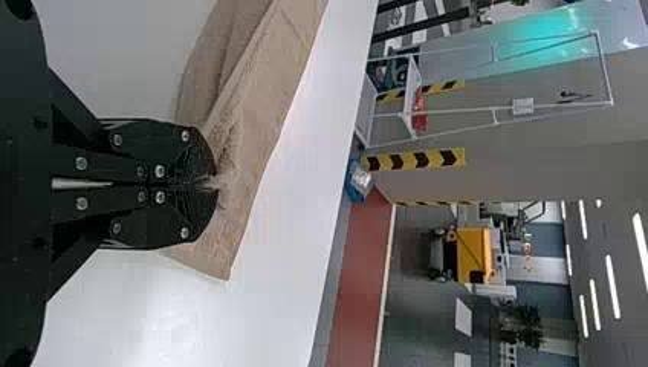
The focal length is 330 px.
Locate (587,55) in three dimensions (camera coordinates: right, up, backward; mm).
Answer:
(1716, 838, -2181)

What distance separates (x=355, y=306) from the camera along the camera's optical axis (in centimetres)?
255.2

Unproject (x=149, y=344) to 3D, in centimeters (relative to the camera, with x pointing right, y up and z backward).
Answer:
(-17.8, -16.1, -32.5)

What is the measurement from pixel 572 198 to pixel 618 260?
5.68 metres

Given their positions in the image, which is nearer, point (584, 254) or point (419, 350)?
point (419, 350)

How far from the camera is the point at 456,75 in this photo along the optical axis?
8.527ft

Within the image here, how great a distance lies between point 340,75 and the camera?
0.70m

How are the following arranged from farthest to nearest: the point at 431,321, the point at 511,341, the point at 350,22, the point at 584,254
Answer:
the point at 511,341 > the point at 584,254 > the point at 431,321 > the point at 350,22

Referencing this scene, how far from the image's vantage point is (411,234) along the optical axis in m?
3.97

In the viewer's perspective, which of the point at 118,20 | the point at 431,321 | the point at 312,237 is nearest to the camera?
the point at 118,20

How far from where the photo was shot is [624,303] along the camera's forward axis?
6.18 metres

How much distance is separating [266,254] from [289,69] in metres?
0.29

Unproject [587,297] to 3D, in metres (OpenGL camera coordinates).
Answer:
(7.314, -3.263, -9.295)

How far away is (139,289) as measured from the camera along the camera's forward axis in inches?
12.68

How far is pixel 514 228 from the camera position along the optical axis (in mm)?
10616

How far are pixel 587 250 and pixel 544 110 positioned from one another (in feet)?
30.30

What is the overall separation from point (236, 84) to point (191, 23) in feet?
0.28

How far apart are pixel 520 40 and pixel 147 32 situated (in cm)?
255.2

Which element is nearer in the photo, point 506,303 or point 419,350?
point 419,350

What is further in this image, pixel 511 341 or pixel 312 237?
pixel 511 341

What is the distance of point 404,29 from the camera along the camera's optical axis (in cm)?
237.0

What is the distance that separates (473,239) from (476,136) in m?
2.57

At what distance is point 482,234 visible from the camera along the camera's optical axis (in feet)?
14.33
